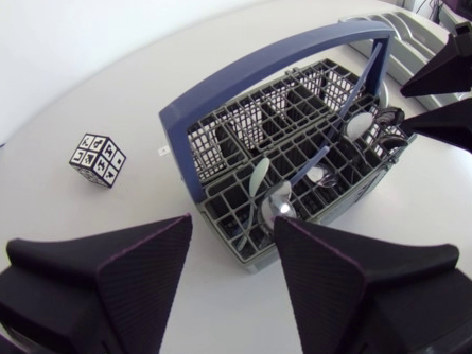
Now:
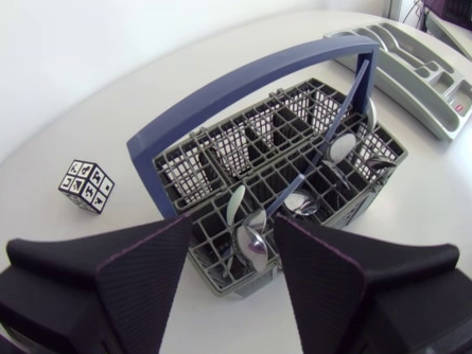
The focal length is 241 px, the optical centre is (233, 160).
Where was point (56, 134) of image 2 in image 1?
[66, 109]
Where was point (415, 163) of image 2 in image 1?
[422, 147]
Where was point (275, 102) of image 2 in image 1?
[291, 80]
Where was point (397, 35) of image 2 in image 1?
[410, 25]
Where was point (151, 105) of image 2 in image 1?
[164, 80]
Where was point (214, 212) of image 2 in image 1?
[236, 184]
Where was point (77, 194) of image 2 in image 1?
[89, 168]
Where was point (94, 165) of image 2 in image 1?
[107, 139]
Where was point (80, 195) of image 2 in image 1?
[91, 169]
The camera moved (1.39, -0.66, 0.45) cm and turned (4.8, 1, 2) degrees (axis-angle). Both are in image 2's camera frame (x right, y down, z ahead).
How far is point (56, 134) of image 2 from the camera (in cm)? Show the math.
In image 1: (66, 109)
Lens distortion: too large to triangulate
Estimated depth ≈ 49.8 cm
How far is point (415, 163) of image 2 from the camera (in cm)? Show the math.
In image 1: (422, 147)
Lens distortion: too large to triangulate
Estimated depth ≈ 31.1 cm
